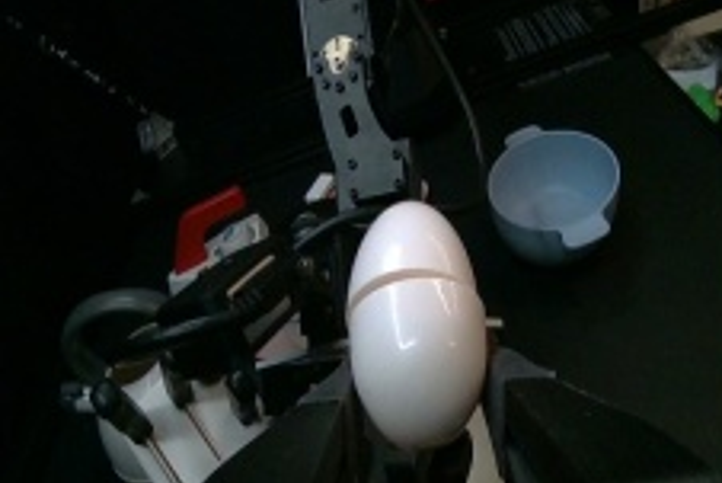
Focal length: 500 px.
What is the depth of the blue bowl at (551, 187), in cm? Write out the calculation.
True span ≈ 13.7 cm
Opposite edges: (537, 263), (564, 128)
Span in the image = √((564 - 537)² + (263 - 128)²) = 138 px
Distance from the camera = focal length · true span / span in the image = 500 · 13.7 / 138 = 49.6 cm
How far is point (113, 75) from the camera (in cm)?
69.2
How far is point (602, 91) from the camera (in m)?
0.630
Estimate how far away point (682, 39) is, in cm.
102.7
